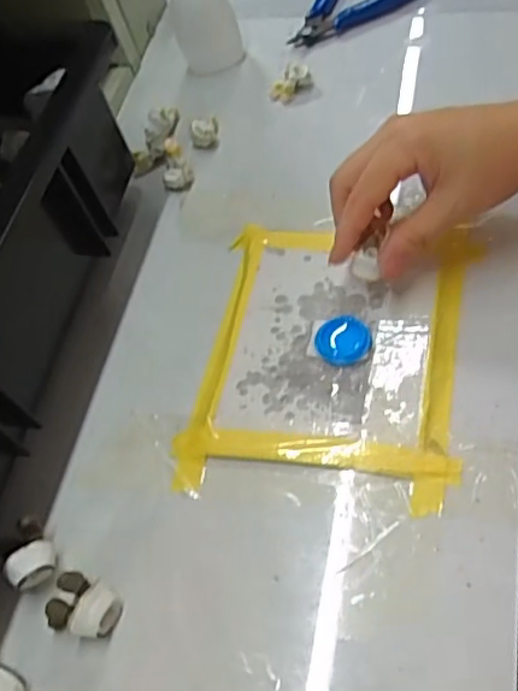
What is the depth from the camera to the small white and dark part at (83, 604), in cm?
30.7
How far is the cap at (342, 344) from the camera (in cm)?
37.3
